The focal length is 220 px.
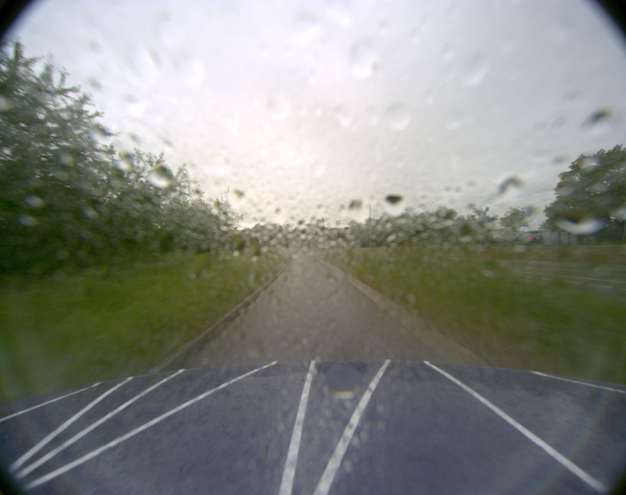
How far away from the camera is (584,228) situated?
26701 mm

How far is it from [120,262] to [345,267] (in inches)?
489

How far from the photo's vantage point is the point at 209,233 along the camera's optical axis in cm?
2180

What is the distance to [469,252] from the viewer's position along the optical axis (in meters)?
21.1

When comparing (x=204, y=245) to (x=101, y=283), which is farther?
(x=204, y=245)

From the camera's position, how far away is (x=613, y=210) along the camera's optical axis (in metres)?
20.5

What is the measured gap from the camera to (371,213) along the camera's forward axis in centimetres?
3678

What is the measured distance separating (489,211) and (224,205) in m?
32.2

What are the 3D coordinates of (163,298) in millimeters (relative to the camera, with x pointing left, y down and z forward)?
(3616, 1155, 5280)

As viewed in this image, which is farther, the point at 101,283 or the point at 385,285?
the point at 385,285

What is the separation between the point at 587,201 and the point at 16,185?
128ft

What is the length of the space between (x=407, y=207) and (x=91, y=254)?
7838 centimetres

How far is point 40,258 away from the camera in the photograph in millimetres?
7907

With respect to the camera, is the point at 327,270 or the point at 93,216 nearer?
the point at 93,216

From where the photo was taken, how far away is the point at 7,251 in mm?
6293

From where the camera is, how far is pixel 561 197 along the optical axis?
2401 cm

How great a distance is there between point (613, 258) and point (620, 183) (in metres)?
15.7

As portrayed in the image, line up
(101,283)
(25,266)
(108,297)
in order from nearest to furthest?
(108,297), (101,283), (25,266)

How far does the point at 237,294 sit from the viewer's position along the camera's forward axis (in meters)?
6.85

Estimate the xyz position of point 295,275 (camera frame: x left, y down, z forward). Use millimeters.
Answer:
(1131, 1571, 13651)

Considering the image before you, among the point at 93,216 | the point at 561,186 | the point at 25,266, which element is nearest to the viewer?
the point at 25,266

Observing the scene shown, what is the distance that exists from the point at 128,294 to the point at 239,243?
48.1 meters

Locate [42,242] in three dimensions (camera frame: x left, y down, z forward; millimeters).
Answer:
(9548, -263, 7716)
